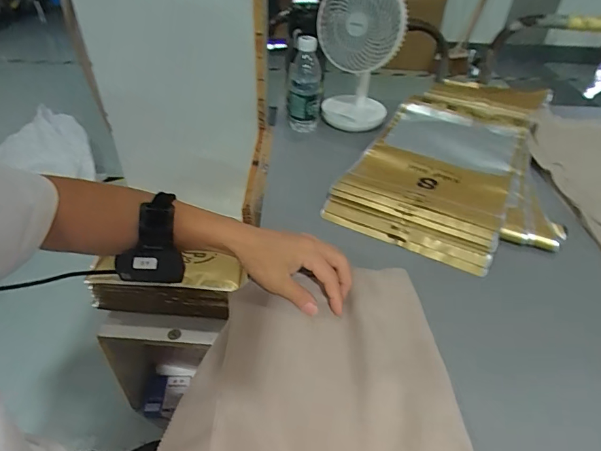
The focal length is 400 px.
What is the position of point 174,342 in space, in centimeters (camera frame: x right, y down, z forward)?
(-27.3, 25.4, 86.6)

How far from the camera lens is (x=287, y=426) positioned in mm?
368

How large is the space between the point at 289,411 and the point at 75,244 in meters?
0.286

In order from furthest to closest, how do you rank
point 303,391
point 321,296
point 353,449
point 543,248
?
point 543,248, point 321,296, point 303,391, point 353,449

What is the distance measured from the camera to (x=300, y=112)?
0.792 m

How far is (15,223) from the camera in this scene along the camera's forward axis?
0.361 m

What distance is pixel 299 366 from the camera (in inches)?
16.48

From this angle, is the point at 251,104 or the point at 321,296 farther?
the point at 251,104

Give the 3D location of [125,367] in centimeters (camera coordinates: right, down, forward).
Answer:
(-44.6, 36.1, 102.0)

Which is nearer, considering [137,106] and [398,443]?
[398,443]

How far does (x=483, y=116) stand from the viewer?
809 millimetres

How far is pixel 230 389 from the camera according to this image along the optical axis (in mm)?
400

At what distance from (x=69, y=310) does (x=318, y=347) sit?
96.3 cm

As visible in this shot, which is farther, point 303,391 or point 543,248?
point 543,248

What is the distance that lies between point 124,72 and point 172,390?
831mm

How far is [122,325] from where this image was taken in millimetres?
885

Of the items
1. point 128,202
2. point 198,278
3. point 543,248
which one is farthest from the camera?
point 198,278

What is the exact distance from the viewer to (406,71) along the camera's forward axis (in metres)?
2.718

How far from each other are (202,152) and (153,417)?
698 millimetres

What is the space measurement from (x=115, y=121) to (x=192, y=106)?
0.832 ft

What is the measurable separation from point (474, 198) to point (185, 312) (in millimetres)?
646

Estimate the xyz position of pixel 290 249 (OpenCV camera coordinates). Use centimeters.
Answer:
(-1.1, 2.7, 45.2)

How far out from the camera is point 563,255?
55.4cm
